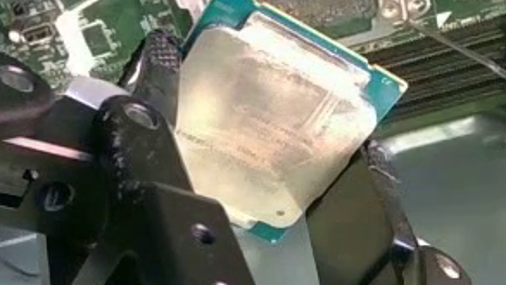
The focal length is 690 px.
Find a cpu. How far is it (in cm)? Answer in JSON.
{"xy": [270, 125], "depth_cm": 14.5}
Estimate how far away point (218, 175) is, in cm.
15.1
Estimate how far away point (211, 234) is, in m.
0.088
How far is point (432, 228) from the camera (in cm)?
27.9
